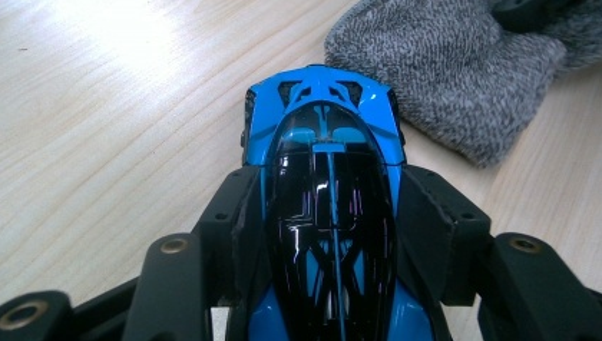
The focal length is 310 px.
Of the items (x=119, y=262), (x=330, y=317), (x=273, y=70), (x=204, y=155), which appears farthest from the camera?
(x=273, y=70)

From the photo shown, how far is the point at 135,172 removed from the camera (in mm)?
143

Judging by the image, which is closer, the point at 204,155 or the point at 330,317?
the point at 330,317

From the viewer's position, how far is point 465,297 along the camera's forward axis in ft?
0.23

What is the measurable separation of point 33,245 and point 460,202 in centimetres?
15.7

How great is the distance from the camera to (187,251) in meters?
0.06

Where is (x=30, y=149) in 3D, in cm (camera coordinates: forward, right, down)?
(14.6, -12.8, -1.0)

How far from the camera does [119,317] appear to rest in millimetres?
62

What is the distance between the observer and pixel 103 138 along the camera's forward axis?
15.1 centimetres

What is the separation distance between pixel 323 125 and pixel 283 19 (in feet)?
0.41

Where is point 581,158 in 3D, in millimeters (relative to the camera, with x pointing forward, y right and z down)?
(153, 139, -6)

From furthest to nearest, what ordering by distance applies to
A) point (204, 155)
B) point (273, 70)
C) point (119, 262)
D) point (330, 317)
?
point (273, 70)
point (204, 155)
point (119, 262)
point (330, 317)

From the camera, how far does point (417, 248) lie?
81 millimetres

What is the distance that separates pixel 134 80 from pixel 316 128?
0.399 ft

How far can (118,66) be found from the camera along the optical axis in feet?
0.57

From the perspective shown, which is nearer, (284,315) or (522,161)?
(284,315)

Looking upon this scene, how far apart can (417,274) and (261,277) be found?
0.04 meters

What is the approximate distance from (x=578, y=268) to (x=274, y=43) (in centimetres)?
18.5

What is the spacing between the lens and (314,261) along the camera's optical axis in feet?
0.26

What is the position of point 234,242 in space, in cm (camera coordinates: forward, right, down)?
(6.9, -1.5, 1.6)

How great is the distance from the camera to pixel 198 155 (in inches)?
5.83

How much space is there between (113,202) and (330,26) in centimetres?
15.7
